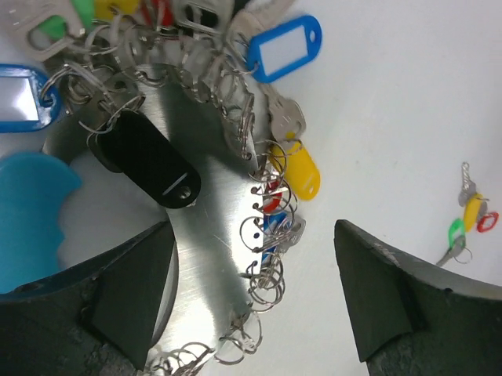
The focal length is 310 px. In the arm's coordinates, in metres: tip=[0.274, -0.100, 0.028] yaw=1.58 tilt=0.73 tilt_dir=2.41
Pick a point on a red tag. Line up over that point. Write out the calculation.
Red tag: pixel (487, 223)
Where the gripper would land: (233, 213)
Offset right in the image ~ 0.337 m
Offset up in the image ~ -0.100 m
Image right, in the arm's axes = (cos(yaw), sin(yaw)) = (cos(1.58), sin(1.58)) = (-0.009, 1.000)
Image up, in the arm's axes = (-sin(yaw), cos(yaw)) = (-1.000, -0.009)
Move = offset right * image right + offset up * image up = 0.337 * (-0.009, 1.000) + (-0.100) * (-1.000, -0.009) = (0.097, 0.338) m
New position = tip + move = (0.274, -0.100) + (0.097, 0.338) = (0.371, 0.238) m
Distance to move = sqrt(0.097**2 + 0.338**2) = 0.352 m
Lined up already (within 0.02 m)? 0.352 >= 0.02, so no
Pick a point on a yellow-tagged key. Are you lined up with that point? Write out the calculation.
Yellow-tagged key: pixel (302, 175)
Where the gripper would land: (233, 213)
Offset right in the image ~ 0.045 m
Offset up in the image ~ 0.013 m
Image right, in the arm's axes = (cos(yaw), sin(yaw)) = (cos(1.58), sin(1.58)) = (-0.009, 1.000)
Image up, in the arm's axes = (-sin(yaw), cos(yaw)) = (-1.000, -0.009)
Move = offset right * image right + offset up * image up = 0.045 * (-0.009, 1.000) + 0.013 * (-1.000, -0.009) = (-0.013, 0.045) m
New position = tip + move = (0.274, -0.100) + (-0.013, 0.045) = (0.261, -0.055) m
Distance to move = sqrt((-0.013)**2 + 0.045**2) = 0.047 m
Lined up (within 0.02 m)? 0.047 >= 0.02, so no
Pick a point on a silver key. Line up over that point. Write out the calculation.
Silver key: pixel (21, 16)
Where the gripper would land: (233, 213)
Offset right in the image ~ -0.073 m
Offset up in the image ~ 0.088 m
Image right, in the arm's axes = (cos(yaw), sin(yaw)) = (cos(1.58), sin(1.58)) = (-0.009, 1.000)
Image up, in the arm's axes = (-sin(yaw), cos(yaw)) = (-1.000, -0.009)
Move = offset right * image right + offset up * image up = -0.073 * (-0.009, 1.000) + 0.088 * (-1.000, -0.009) = (-0.087, -0.074) m
New position = tip + move = (0.274, -0.100) + (-0.087, -0.074) = (0.187, -0.174) m
Distance to move = sqrt((-0.087)**2 + (-0.074)**2) = 0.114 m
Lined up already (within 0.02 m)? 0.114 >= 0.02, so no
